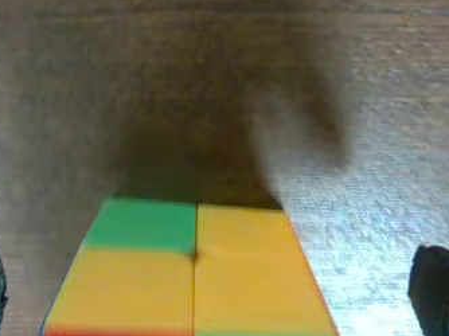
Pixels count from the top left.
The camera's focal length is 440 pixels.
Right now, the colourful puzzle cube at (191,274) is 0.4 inches from the gripper tips.
